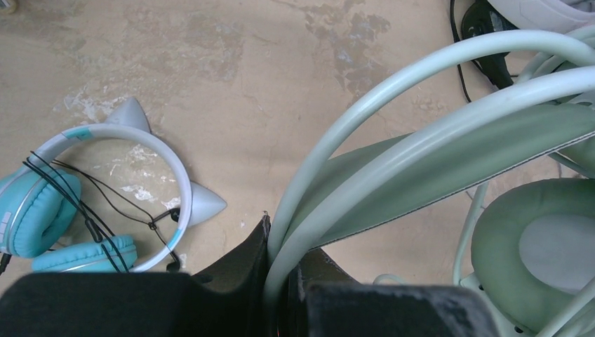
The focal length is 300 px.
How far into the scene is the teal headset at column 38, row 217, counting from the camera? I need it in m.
The camera is 0.275 m from the teal headset at column 38, row 217.
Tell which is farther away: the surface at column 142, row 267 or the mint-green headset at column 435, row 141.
The surface at column 142, row 267 is farther.
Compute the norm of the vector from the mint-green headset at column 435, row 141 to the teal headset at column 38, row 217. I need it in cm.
Estimated: 34.4 cm.
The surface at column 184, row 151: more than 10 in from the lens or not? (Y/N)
Y.
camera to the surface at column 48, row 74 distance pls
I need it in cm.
34.3 cm or so.
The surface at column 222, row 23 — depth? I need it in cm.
It's roughly 38.5 cm from the lens.
